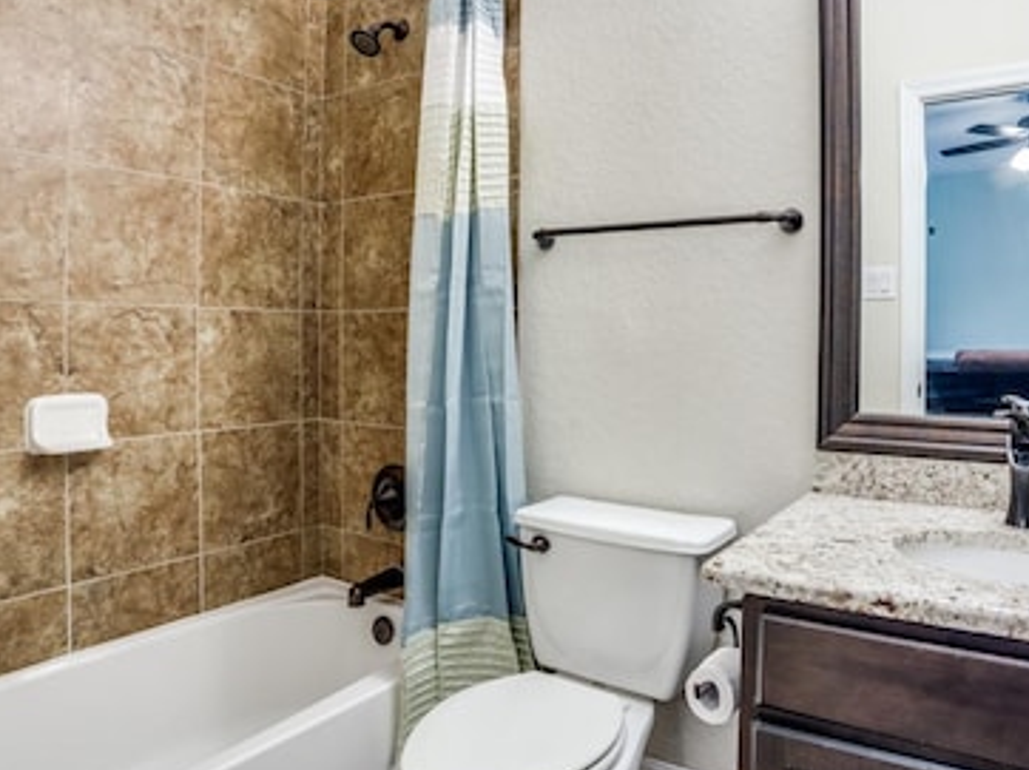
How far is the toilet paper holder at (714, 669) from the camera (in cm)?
122.1
